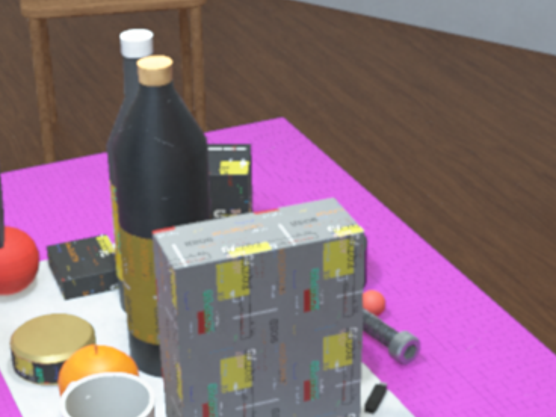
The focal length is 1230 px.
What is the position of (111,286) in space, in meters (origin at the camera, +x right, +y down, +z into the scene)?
(-0.182, 0.085, 1.335)

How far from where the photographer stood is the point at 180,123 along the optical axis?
3.591ft

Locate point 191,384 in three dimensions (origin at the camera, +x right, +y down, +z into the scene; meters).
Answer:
(-0.071, 0.144, 1.010)

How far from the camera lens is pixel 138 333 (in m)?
1.183

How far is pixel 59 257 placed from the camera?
1.352 meters

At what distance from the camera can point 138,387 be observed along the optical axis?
101.6 cm

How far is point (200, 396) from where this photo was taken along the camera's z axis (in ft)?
3.343

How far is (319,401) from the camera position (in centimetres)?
106.6

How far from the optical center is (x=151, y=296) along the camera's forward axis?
1.153m

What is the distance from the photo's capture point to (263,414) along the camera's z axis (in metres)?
1.051
